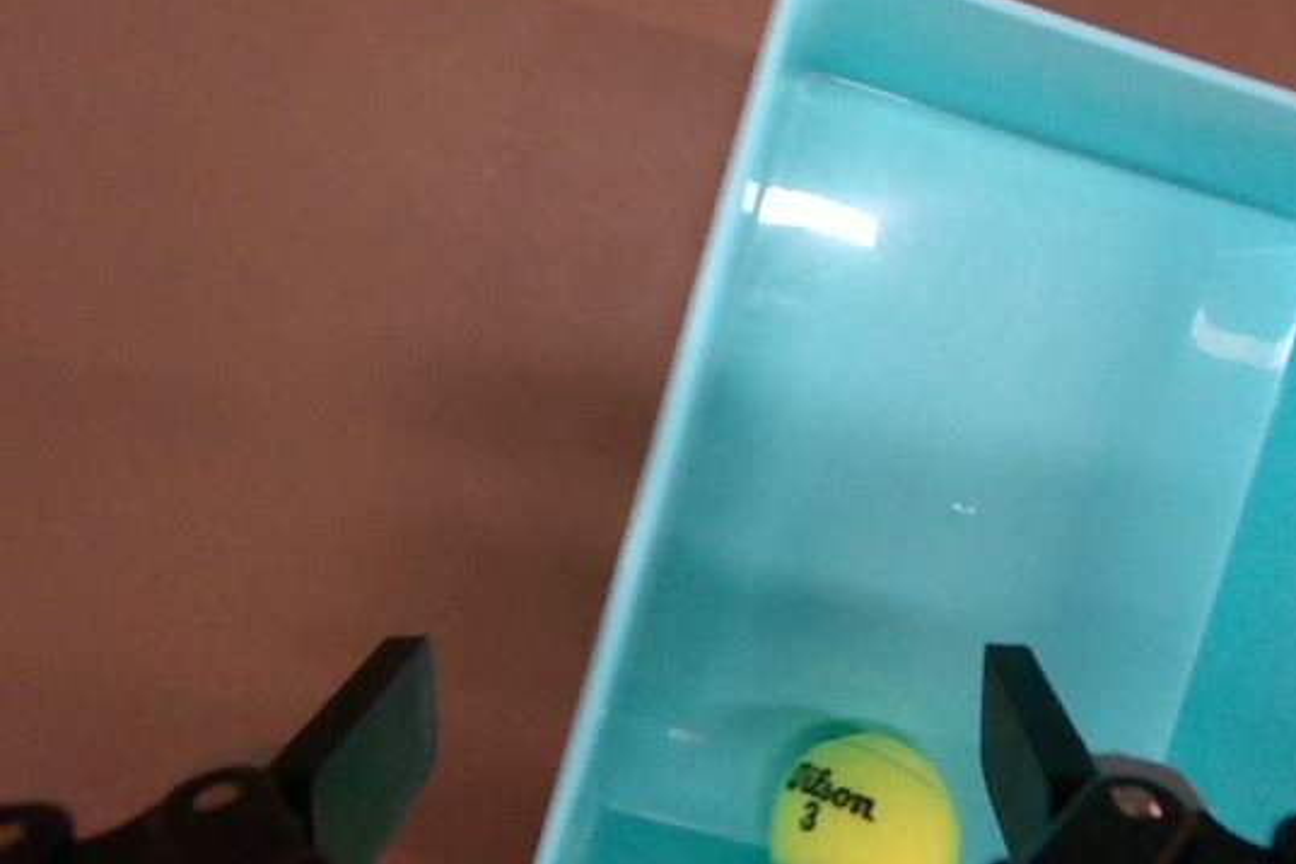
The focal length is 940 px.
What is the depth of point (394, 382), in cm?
35.3
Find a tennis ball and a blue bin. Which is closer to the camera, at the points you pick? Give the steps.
Tennis ball: pixel (865, 829), depth: about 31.2 cm
Blue bin: pixel (1101, 348), depth: about 36.8 cm
Comparison: 31.2 < 36.8
Closer to the camera: tennis ball
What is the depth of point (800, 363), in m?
0.36
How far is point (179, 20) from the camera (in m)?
0.34
